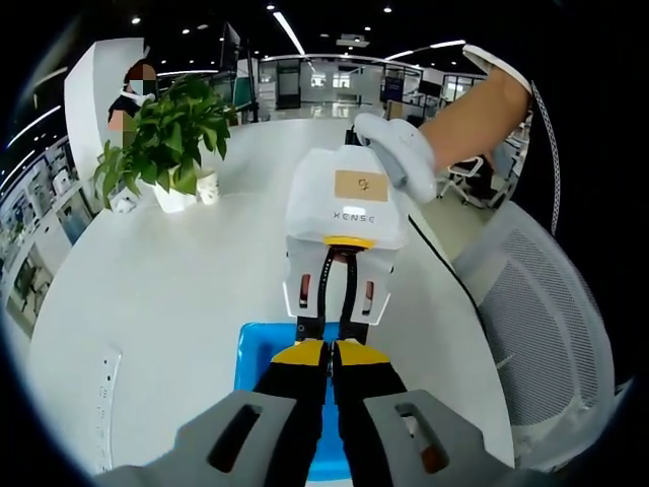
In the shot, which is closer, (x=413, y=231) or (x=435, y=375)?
(x=435, y=375)

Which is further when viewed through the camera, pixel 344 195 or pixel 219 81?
pixel 219 81

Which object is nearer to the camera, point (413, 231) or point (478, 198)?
point (413, 231)

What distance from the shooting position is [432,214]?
5.791 ft

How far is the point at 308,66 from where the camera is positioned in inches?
166.05

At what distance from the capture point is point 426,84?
340.2 centimetres

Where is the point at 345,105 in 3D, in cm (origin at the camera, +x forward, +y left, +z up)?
(483.3, -44.3, 371.8)

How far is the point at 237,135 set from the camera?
3.493 feet

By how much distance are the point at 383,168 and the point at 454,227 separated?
73.55 inches

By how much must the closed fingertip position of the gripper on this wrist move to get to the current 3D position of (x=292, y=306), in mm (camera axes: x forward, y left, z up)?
(46, 32, 10)

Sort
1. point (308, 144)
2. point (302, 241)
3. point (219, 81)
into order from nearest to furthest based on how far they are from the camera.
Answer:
point (302, 241)
point (308, 144)
point (219, 81)

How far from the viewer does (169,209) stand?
0.46 metres

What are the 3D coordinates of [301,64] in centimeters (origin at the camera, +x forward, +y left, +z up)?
(417.5, 71.7, 479.1)

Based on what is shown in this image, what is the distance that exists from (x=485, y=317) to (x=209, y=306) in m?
0.45

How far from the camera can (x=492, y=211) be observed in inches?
74.50

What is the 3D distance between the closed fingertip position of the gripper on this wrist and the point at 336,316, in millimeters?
167

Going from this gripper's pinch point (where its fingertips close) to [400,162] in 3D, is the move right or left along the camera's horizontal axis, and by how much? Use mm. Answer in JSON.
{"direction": "right", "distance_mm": 34}

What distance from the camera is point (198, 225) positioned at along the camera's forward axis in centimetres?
41.8

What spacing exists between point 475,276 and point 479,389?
7.93 inches

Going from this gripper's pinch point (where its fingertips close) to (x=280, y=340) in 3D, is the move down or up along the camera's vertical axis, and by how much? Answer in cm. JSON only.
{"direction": "down", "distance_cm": 5.4}

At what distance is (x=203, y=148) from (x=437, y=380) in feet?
4.13

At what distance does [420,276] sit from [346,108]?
18.815 ft

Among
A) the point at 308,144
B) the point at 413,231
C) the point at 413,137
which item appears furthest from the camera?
the point at 308,144

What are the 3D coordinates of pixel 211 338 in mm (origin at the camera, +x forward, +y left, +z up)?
(239, 159, -127)

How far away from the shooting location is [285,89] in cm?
465.6

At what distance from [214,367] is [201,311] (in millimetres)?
92

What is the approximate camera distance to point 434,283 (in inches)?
12.54
